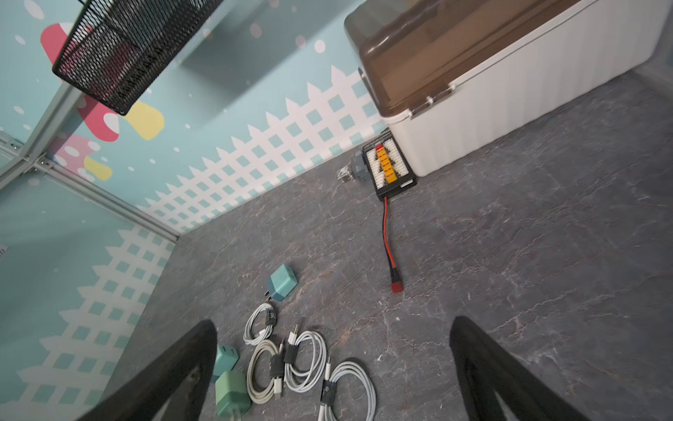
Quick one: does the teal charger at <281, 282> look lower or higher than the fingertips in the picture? The teal charger at <281, 282> is higher in the picture.
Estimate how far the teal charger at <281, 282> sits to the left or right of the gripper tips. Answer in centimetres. For the teal charger at <281, 282>: 8.7 centimetres to the left.
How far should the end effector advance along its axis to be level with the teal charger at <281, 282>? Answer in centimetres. Something like 24.1 centimetres.
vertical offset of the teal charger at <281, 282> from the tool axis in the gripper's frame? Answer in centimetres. The gripper's vertical error to the teal charger at <281, 282>, expressed in its own frame, is 20.4 centimetres down.
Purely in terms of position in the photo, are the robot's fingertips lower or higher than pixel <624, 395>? The robot's fingertips are higher in the photo.
